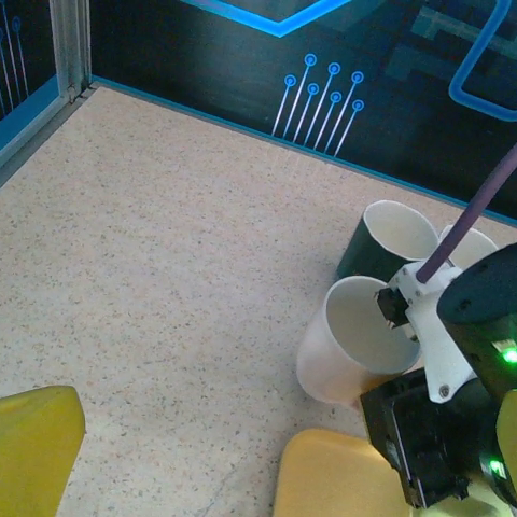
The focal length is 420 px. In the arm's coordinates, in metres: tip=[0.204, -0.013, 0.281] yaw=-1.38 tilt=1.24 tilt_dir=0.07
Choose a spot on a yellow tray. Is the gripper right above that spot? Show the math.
Yellow tray: pixel (332, 474)
Going straight down, the gripper lands: below the image
Error right in the image ≈ 0.128 m
Error up in the image ≈ 0.069 m
Image right, in the arm's axes = (cos(yaw), sin(yaw)) = (cos(-1.38), sin(-1.38)) = (0.190, -0.982)
Image up, in the arm's axes = (-sin(yaw), cos(yaw)) = (0.982, 0.190)
Move = error right * image right + error up * image up = 0.128 * (0.190, -0.982) + 0.069 * (0.982, 0.190) = (0.092, -0.113) m
New position = tip + move = (0.204, -0.013) + (0.092, -0.113) = (0.296, -0.126) m
Length of the move = sqrt(0.092^2 + (-0.113)^2) = 0.146 m
Lined up (within 0.02 m)? 0.146 >= 0.02, so no
